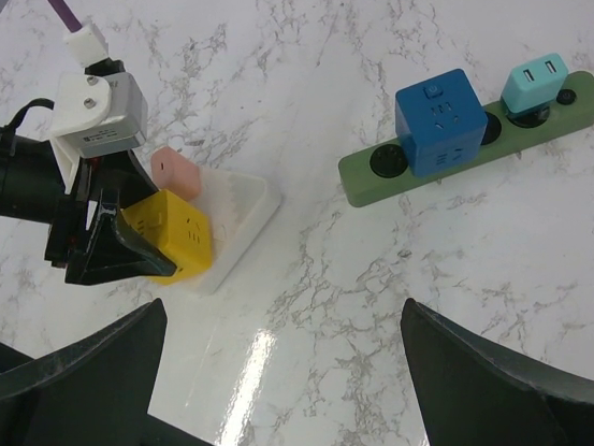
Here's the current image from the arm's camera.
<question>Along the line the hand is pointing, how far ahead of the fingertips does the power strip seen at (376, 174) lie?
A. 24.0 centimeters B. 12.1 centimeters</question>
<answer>A</answer>
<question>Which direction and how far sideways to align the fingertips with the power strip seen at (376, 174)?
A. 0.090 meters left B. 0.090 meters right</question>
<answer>B</answer>
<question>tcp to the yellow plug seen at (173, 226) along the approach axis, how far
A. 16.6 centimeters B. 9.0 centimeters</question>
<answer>A</answer>
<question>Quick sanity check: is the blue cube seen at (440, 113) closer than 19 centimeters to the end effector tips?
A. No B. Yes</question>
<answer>A</answer>
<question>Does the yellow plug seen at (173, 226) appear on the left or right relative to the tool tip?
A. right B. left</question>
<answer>B</answer>
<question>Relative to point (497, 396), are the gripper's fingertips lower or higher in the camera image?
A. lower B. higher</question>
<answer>B</answer>
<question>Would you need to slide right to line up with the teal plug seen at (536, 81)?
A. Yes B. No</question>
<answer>A</answer>
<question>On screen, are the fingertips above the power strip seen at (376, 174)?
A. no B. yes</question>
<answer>A</answer>
